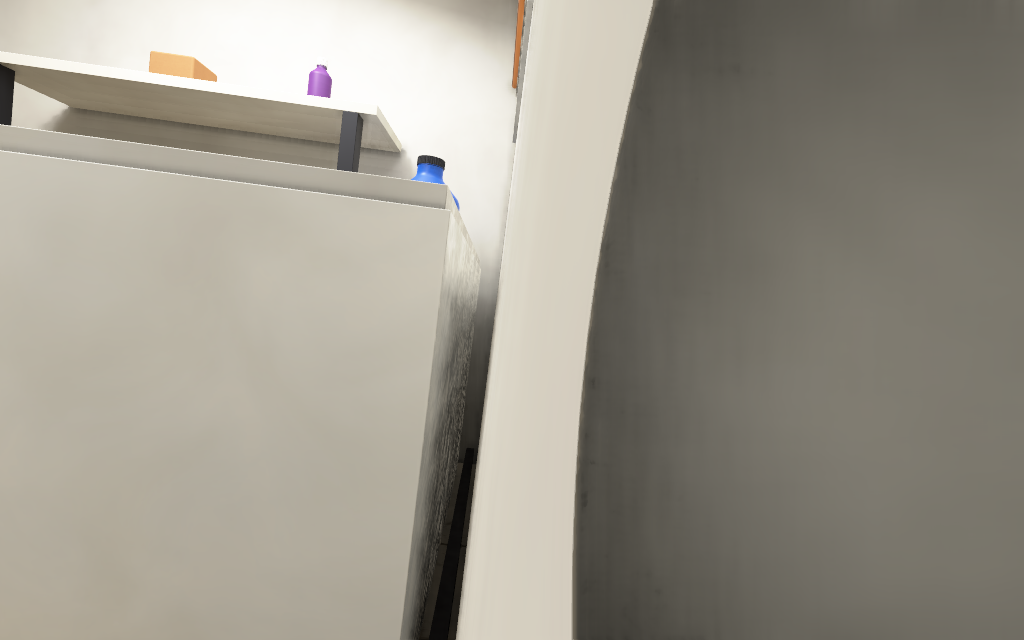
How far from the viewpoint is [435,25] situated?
6.984 ft

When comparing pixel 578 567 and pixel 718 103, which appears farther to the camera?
pixel 578 567

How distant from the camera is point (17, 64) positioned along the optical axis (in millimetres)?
1648

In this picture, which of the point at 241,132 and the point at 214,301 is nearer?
the point at 214,301

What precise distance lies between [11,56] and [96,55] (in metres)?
0.52

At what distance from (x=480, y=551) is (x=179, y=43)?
287.3 cm

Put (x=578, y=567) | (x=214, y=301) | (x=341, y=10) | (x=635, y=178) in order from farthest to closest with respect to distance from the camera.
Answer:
(x=341, y=10), (x=214, y=301), (x=578, y=567), (x=635, y=178)

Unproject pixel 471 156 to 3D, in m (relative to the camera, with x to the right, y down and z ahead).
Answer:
(-0.200, -0.806, 2.165)

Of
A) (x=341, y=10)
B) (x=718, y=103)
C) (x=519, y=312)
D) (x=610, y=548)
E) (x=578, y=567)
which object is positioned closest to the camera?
(x=519, y=312)

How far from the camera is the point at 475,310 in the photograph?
6.548 feet

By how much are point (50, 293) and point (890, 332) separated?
3.159 ft

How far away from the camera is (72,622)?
0.69m

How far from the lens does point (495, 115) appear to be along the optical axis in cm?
216.0

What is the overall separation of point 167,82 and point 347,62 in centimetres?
76.6

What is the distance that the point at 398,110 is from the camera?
2142mm

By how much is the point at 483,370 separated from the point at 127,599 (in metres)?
1.61

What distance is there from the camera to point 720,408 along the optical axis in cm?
15.7

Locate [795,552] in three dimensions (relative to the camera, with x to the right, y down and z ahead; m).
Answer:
(0.073, 0.060, 0.113)

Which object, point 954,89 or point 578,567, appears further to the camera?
point 578,567

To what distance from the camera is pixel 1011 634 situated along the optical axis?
0.220ft

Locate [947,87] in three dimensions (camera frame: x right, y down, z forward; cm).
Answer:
(8.7, -4.6, 8.8)

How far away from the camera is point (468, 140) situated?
2.16 metres

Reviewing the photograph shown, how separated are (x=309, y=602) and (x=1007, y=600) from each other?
2.791 ft
